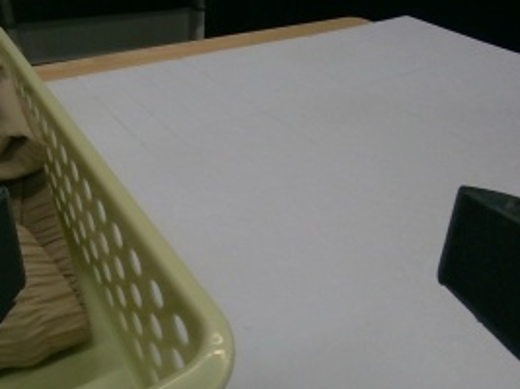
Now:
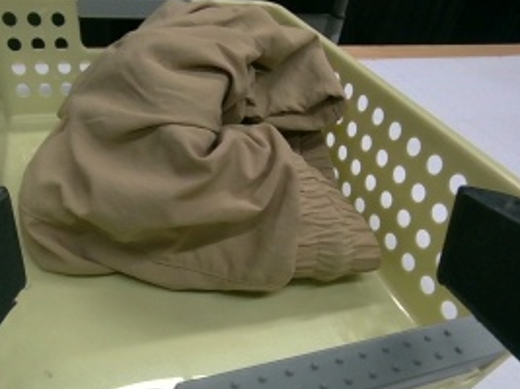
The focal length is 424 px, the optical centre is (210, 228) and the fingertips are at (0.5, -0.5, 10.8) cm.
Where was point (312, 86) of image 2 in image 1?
out of view
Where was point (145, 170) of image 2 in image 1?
out of view
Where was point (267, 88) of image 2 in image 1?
out of view
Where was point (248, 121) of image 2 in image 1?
out of view
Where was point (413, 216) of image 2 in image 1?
[123, 265]
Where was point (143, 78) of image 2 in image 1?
out of view
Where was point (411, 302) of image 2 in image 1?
[136, 366]
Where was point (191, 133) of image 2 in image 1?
out of view
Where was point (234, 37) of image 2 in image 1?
out of view
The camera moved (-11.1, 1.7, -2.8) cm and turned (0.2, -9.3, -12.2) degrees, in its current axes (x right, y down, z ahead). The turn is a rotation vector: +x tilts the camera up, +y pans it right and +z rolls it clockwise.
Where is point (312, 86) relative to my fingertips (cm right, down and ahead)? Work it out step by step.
Same point in image 1: out of view, so can't triangulate
Depth by eye: about 23.6 cm
Right of the camera = (x - centre x) * depth / focal length = (312 - 210) * 23.6 / 424 = 5.7 cm
Down from the camera = (y - centre y) * depth / focal length = (86 - 228) * 23.6 / 424 = -7.9 cm
Offset = (right, down, depth) - fingertips = (5.7, -7.9, 23.6) - (0.5, -0.5, 10.8) = (5.2, -7.4, 12.8) cm
Is that point where the fingertips would close? no
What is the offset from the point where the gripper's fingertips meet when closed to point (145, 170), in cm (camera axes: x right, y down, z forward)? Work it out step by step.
Same point in image 1: out of view, so can't triangulate
Depth by eye: about 17.8 cm
Right of the camera = (x - centre x) * depth / focal length = (145 - 210) * 17.8 / 424 = -2.7 cm
Down from the camera = (y - centre y) * depth / focal length = (170 - 228) * 17.8 / 424 = -2.4 cm
Offset = (right, down, depth) - fingertips = (-2.7, -2.4, 17.8) - (0.5, -0.5, 10.8) = (-3.2, -1.9, 7.0) cm
Is that point where the fingertips would close? no
